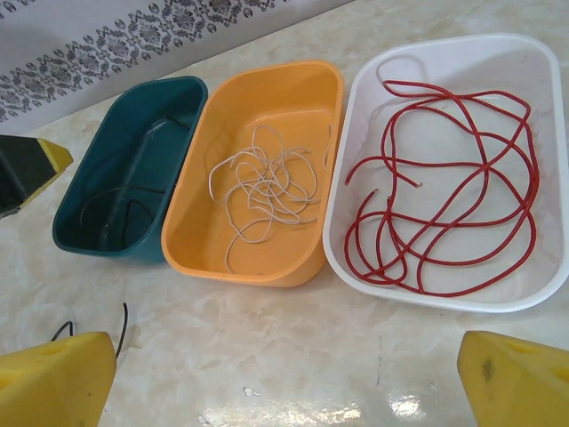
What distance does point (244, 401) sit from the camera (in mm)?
308

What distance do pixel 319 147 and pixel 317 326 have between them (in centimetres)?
19.6

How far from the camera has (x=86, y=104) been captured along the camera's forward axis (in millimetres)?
628

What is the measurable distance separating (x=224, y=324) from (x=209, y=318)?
20 mm

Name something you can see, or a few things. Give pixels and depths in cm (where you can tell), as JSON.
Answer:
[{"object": "white cable", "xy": [268, 190]}, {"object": "orange bin", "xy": [268, 99], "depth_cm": 42.5}, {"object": "red cable", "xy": [455, 198]}, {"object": "white bin", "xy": [444, 43], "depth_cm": 31.9}]

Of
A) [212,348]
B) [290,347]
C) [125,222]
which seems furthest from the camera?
[125,222]

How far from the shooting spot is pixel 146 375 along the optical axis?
1.160ft

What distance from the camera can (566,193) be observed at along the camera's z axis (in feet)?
0.750

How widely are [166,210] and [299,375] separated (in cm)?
20.4

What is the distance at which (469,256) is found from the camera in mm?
289

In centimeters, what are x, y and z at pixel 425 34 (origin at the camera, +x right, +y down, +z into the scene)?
(16.9, -22.0, 41.7)

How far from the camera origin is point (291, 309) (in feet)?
1.081

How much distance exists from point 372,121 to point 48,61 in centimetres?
52.2

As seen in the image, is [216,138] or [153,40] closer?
[216,138]

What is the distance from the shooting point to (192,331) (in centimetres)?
35.7

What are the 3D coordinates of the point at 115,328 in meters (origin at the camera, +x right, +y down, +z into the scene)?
(-0.192, 0.126, 0.394)

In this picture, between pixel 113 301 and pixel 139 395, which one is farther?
pixel 113 301

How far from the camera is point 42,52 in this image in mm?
538
